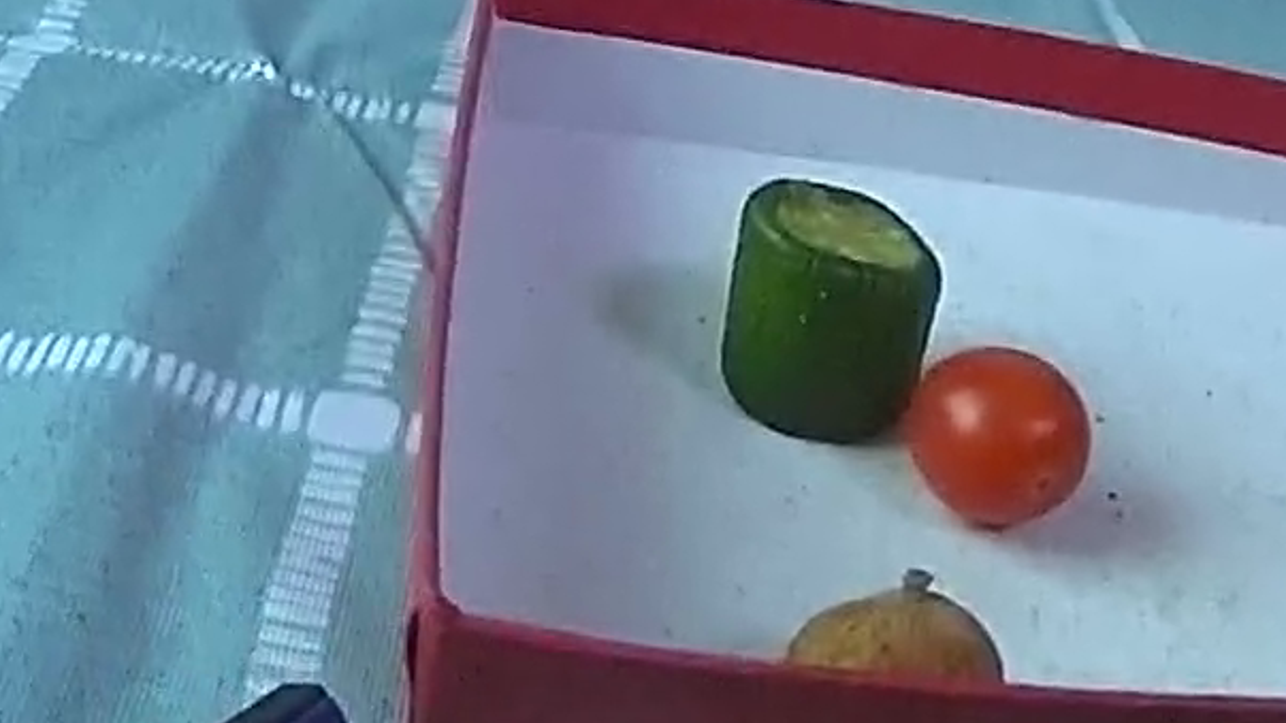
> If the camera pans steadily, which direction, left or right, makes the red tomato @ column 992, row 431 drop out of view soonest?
Left.
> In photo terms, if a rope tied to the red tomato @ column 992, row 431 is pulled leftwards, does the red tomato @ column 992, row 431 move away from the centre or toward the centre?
Toward the centre.
